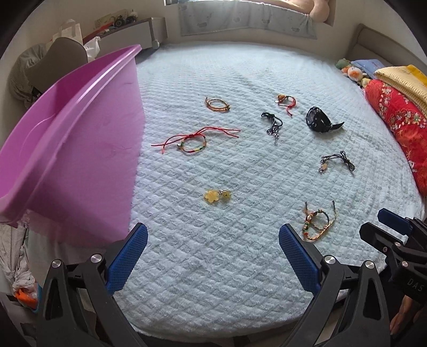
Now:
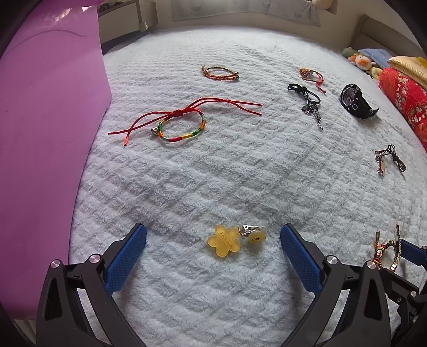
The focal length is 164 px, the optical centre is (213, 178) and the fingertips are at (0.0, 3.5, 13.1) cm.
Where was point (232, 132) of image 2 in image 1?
[220, 148]
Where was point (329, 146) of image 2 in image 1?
[279, 154]
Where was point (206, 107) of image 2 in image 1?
[207, 133]
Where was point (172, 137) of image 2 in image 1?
[189, 150]
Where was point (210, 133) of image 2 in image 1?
[209, 148]
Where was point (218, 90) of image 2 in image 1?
[215, 120]
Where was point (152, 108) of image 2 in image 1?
[176, 131]
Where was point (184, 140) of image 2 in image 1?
[195, 152]
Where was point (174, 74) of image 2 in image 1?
[187, 104]
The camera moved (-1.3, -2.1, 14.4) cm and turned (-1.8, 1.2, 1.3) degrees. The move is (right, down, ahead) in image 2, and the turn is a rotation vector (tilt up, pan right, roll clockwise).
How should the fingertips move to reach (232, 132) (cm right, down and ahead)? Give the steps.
In image 1: (220, 148)
Lens distortion: small
Without the rotation = (220, 148) rotated by (1.8, -1.2, -1.3) degrees = (216, 143)
Shift in x = 216 - 232 = -16 px
Pixels from centre = 216 - 213 = 3 px
Depth = (focal length * move right - pixels from centre * move ahead) / shift = (164 * (-1.3) - 3 * 14.4) / (-16) = (-213.2 - 43.2) / (-16) = -256.4 / (-16) = 16.0 cm
Right of the camera = (x - centre x) * depth / focal length = (232 - 213) * 16.0 / 164 = 1.9 cm
Down from the camera = (y - centre y) * depth / focal length = (132 - 178) * 16.0 / 164 = -4.5 cm
Offset = (right, down, depth) - fingertips = (1.9, -4.5, 16.0) - (0.0, 3.5, 13.1) = (1.9, -8.0, 2.9) cm
Is that point where the fingertips would close? no
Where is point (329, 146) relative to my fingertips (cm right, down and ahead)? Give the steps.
In image 1: (279, 154)
Lens distortion: too large to triangulate
Depth by eye: about 14.4 cm
Right of the camera: about 12.7 cm
Down from the camera: about -3.5 cm
Offset = (right, down, depth) - fingertips = (12.7, -3.5, 14.4) - (0.0, 3.5, 13.1) = (12.7, -7.0, 1.3) cm
Is that point where the fingertips would close? no
